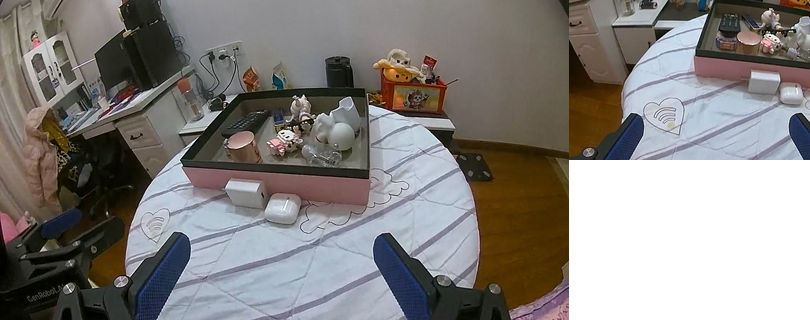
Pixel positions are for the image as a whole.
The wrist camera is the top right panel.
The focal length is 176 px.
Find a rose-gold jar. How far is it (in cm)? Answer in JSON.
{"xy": [748, 43], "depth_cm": 30.7}
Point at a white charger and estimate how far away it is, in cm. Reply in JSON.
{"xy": [763, 81], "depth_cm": 27.6}
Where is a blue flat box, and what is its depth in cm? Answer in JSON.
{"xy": [749, 22], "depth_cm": 43.0}
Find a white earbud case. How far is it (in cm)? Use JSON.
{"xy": [790, 93], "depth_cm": 27.6}
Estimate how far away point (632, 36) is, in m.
1.04
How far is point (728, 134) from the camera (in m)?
0.24
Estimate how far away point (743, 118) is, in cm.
25.7
